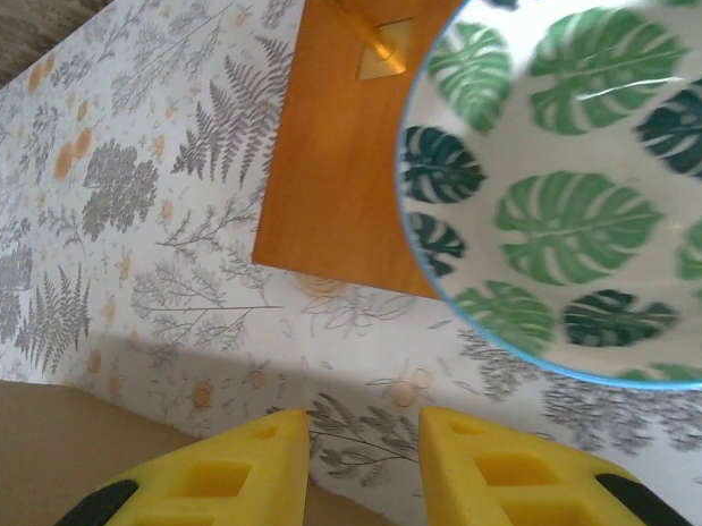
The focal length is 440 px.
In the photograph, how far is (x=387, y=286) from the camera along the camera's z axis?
178 millimetres

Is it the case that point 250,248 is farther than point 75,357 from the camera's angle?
No

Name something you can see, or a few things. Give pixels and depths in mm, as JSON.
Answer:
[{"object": "leaf-patterned bowl", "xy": [571, 181], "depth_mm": 149}]

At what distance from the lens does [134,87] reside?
375 mm

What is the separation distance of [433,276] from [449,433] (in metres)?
0.055

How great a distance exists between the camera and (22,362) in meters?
0.433

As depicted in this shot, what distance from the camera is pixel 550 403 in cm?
15.2

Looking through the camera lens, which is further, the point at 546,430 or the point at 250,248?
the point at 250,248

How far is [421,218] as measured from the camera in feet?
0.439

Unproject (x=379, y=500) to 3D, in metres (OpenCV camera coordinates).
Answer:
(0.012, 0.100, 0.186)

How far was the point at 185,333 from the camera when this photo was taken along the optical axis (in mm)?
283

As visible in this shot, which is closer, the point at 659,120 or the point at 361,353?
the point at 659,120

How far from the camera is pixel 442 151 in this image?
0.467 feet

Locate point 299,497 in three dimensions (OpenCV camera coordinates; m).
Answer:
(-0.010, 0.044, 0.083)

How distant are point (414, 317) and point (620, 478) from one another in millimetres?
127

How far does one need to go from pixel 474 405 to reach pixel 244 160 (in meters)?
0.193

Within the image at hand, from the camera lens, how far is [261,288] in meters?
0.247

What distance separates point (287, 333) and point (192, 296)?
88 millimetres
